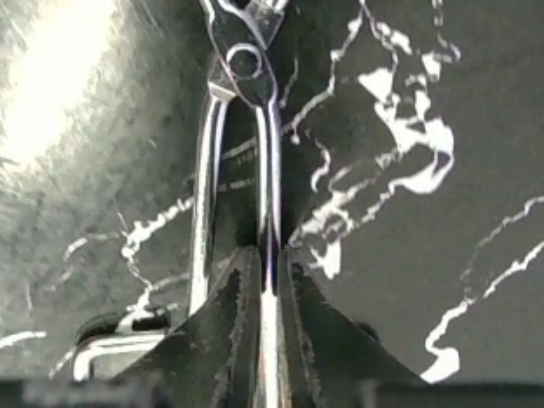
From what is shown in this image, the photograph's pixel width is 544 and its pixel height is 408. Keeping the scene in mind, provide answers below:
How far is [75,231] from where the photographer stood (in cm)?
14.5

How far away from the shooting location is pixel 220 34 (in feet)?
0.386

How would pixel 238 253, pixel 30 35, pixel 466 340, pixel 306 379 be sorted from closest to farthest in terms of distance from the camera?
pixel 306 379 → pixel 30 35 → pixel 238 253 → pixel 466 340

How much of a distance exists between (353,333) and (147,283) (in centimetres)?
7.0

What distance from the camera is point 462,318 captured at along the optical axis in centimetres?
16.7

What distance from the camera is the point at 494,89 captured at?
0.132 meters

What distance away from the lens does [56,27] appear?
119 mm

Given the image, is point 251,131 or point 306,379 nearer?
point 306,379

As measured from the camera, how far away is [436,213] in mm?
149

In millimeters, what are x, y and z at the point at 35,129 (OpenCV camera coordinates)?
(-45, -14, 130)

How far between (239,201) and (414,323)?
56 mm

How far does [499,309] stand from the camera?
0.546 ft

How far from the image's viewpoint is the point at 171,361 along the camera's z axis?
0.086m

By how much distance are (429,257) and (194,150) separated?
0.195 ft

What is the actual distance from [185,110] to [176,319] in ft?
0.150

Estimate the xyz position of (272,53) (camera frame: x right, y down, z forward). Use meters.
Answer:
(0.000, -0.028, 0.125)

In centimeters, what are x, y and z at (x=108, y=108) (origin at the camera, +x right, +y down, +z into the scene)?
(-3.1, -1.8, 12.9)

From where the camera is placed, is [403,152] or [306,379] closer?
[306,379]

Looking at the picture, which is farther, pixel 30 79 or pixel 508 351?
pixel 508 351

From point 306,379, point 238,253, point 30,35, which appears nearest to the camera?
point 306,379

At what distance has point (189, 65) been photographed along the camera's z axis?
125 mm

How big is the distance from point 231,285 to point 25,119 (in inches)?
1.98
